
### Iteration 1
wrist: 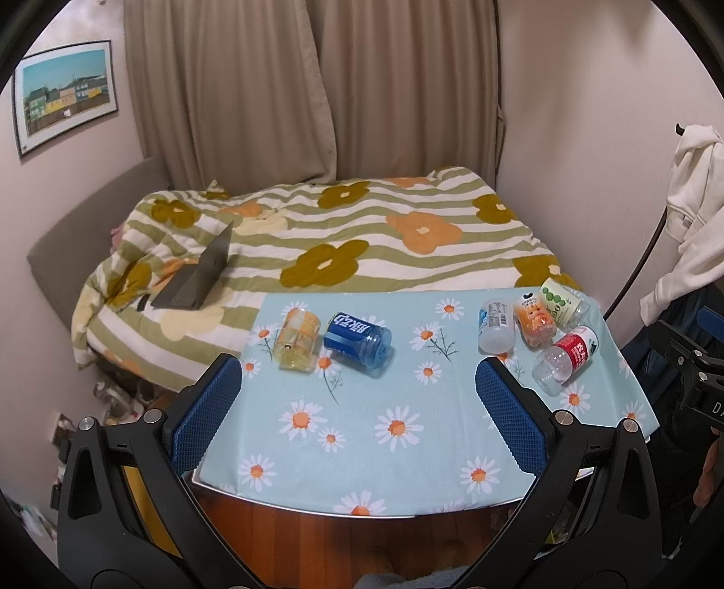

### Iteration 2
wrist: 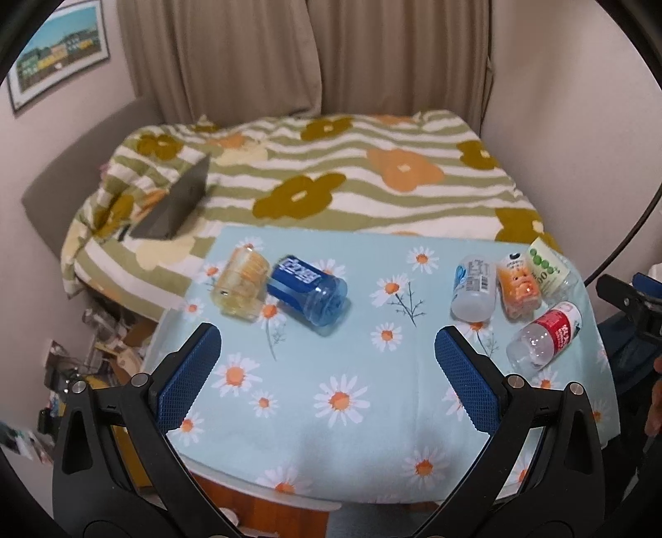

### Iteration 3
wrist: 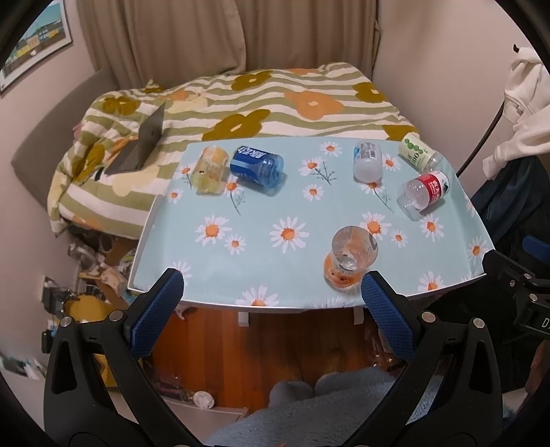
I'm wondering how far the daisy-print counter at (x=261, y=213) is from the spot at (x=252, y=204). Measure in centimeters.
The distance is about 2.9 cm.
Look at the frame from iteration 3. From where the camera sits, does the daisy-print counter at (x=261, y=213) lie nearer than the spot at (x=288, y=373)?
Yes.
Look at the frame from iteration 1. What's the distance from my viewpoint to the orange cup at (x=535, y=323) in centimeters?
Looks like 38.2 cm.
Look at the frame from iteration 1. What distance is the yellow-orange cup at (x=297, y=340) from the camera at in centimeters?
Maybe 39.4 cm.
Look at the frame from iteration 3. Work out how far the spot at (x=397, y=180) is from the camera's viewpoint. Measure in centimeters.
Maybe 40.7 cm.
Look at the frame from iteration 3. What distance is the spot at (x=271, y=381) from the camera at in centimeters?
Roughly 74.0 cm.
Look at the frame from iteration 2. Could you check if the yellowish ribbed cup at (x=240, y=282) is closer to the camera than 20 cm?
No.
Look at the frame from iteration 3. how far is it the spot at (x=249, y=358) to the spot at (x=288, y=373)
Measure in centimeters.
Just about 19.7 cm.
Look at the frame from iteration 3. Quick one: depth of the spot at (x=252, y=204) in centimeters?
39.1 cm from the camera.
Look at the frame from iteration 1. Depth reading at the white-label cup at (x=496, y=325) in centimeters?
Around 38.1 cm.
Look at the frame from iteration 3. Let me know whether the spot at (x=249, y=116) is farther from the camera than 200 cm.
No.
